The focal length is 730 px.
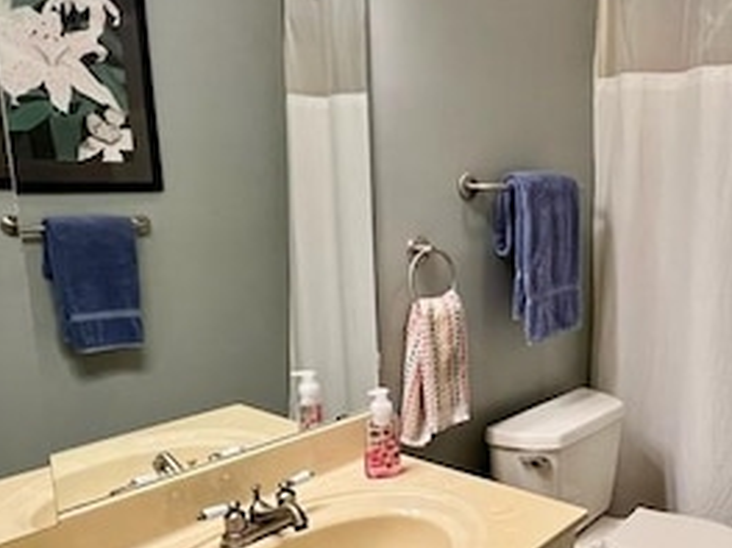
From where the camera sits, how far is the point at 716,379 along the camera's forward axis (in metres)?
1.87

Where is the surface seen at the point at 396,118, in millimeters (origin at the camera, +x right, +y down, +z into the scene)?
(81, -316, 1557)

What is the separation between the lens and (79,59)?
3.83 feet

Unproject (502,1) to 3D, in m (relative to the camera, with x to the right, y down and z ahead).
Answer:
(0.34, -0.64, 1.74)

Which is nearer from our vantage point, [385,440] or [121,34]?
[121,34]

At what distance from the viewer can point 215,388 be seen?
1325 mm

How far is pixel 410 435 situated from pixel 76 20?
3.05 feet

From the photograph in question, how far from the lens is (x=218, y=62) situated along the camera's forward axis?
1.29 meters

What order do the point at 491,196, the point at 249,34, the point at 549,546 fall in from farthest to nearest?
the point at 491,196 > the point at 249,34 > the point at 549,546

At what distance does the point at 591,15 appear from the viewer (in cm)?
200

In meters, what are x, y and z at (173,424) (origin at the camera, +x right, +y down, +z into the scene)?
(-0.29, 0.25, 1.27)

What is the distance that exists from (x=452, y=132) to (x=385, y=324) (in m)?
0.46

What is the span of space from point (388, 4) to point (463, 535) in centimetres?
103

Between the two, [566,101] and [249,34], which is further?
[566,101]

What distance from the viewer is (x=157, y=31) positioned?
123cm

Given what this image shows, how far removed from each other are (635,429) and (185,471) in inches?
54.3

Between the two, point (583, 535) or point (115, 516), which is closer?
point (115, 516)

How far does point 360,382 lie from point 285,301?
0.83ft

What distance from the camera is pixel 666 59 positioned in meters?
1.91

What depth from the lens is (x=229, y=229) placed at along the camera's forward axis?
4.35 ft

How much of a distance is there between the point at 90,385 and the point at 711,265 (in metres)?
1.50

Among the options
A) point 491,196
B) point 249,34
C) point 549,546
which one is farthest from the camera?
point 491,196

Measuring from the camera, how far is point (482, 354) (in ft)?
5.88
